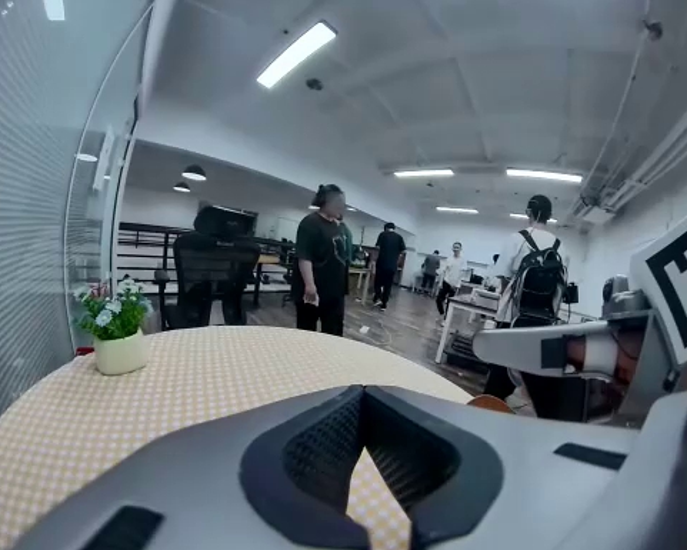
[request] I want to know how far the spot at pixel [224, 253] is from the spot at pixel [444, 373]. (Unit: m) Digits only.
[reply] 2.18
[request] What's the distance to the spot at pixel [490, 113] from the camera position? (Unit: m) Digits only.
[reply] 2.51
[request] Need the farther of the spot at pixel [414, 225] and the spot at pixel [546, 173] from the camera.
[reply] spot at pixel [414, 225]
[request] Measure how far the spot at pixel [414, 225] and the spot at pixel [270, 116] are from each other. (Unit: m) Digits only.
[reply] 4.46
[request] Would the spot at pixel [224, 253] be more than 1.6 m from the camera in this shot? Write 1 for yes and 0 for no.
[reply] 0
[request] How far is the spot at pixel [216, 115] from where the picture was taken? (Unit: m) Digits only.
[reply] 2.58
